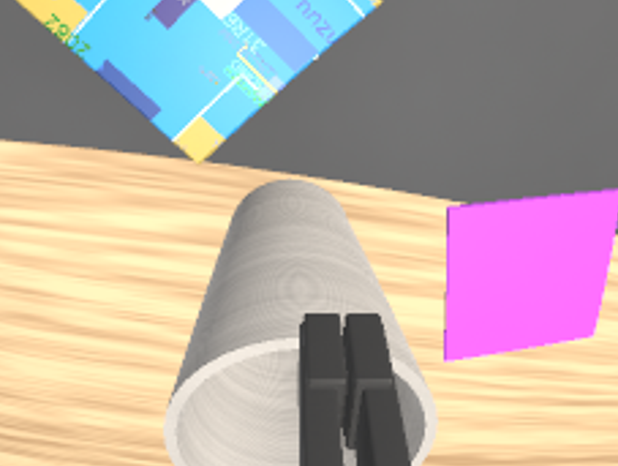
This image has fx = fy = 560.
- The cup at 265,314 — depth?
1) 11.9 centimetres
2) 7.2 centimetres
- 1
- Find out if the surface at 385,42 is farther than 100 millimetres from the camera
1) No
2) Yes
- 2
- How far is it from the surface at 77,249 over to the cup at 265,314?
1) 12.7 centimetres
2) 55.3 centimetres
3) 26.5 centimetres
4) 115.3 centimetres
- 1
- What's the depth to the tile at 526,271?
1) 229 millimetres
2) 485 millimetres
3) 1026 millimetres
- 1
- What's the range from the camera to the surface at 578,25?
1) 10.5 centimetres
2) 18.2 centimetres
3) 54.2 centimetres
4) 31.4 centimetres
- 2
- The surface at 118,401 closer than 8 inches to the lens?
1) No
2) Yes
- 1
